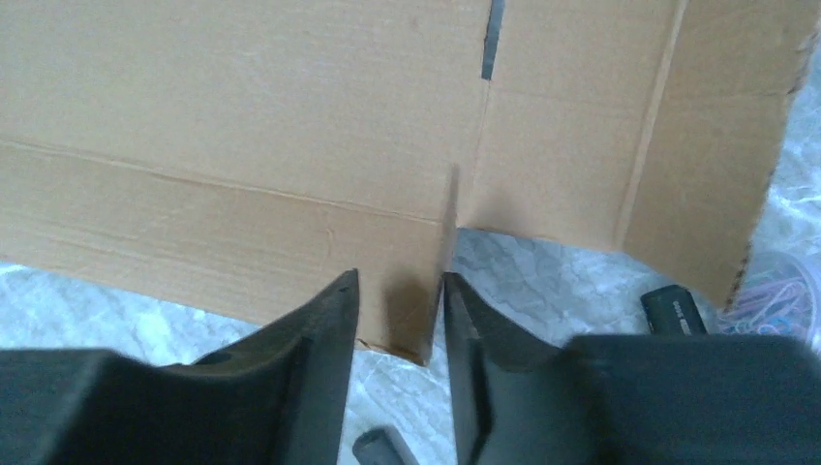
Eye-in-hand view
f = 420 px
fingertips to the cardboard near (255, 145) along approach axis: 7.4 centimetres
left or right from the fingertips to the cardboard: Left
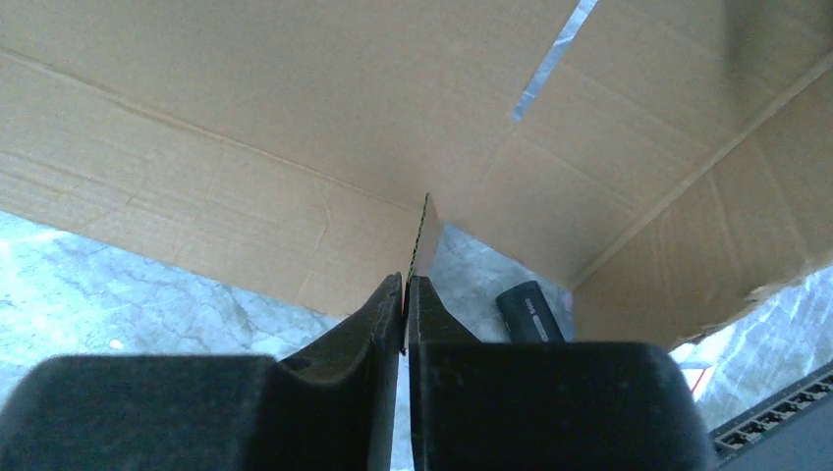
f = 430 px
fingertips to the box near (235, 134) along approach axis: 7.2 centimetres
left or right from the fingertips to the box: Left
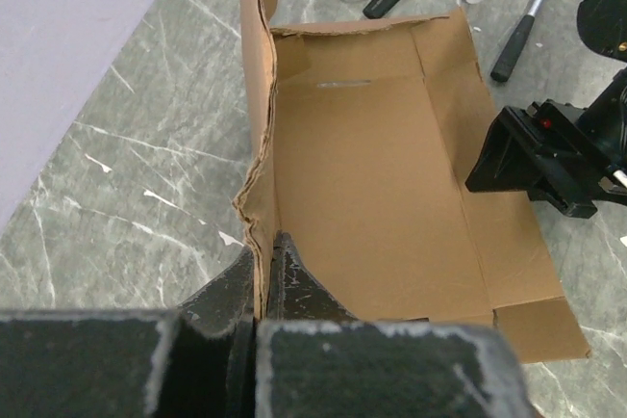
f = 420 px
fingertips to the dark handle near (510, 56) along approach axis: 31.0 centimetres
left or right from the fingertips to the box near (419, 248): Right
